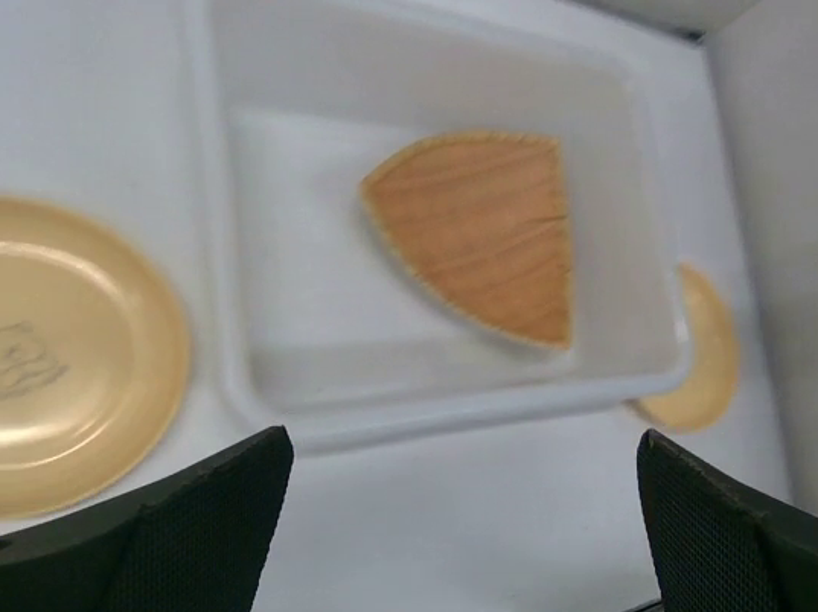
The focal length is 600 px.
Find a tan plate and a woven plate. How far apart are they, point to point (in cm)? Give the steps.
Tan plate: at (93, 335), depth ≈ 39.7 cm
Woven plate: at (469, 209), depth ≈ 55.4 cm
Difference across the image ≈ 27.8 cm
Depth difference = 55.4 - 39.7 = 15.7 cm
Total distance = √(difference across the image² + depth difference²) = √(27.8² + 15.7²) = 31.9 cm
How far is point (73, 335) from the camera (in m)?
0.392
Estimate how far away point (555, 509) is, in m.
0.578
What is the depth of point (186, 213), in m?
0.442
